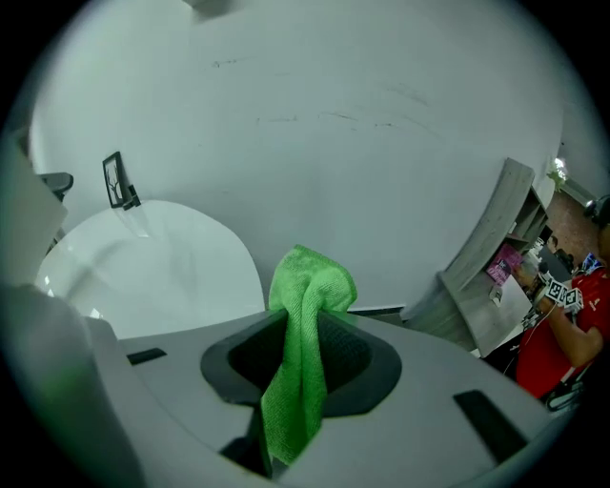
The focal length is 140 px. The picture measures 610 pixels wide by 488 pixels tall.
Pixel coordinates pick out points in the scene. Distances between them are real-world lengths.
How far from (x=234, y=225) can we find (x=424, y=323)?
1.28m

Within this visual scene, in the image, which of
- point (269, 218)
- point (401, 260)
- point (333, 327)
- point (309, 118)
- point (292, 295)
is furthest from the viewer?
point (401, 260)

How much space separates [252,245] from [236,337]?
1.407 ft

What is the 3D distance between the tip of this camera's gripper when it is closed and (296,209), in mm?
315

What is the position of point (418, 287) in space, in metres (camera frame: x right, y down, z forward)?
(0.609, 0.240, 0.636)

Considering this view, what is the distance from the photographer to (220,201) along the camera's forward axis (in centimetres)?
36.8

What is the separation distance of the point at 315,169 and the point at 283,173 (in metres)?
0.08

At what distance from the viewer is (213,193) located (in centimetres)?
35.1

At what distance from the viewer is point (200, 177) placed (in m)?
0.32

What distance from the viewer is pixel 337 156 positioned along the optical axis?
29.9cm

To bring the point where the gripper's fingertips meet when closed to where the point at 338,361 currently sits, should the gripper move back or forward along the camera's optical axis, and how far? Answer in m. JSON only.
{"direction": "back", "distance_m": 0.027}

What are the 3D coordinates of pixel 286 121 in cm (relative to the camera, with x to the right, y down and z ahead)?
(-4.0, -25.8, 25.2)

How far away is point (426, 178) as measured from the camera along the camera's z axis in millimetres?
312

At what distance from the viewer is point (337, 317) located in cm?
9.5

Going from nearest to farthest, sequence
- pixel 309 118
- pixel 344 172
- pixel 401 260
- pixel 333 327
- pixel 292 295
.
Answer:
pixel 333 327
pixel 292 295
pixel 309 118
pixel 344 172
pixel 401 260

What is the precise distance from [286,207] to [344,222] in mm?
173

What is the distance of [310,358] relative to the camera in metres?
0.10

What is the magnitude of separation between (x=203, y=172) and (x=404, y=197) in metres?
0.56

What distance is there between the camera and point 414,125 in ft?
0.77

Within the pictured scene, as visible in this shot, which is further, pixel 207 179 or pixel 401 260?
pixel 401 260

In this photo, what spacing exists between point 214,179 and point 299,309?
39.0 centimetres

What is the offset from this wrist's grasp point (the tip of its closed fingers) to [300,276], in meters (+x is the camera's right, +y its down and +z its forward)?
(0.003, -0.024, 0.014)

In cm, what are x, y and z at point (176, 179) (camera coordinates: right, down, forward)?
(-37.4, -18.4, 31.6)

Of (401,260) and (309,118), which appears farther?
(401,260)

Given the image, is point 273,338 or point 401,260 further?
point 401,260

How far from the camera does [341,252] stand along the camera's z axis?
1.577ft

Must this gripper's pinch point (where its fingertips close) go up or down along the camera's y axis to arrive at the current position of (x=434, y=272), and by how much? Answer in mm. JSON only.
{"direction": "down", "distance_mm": 93}
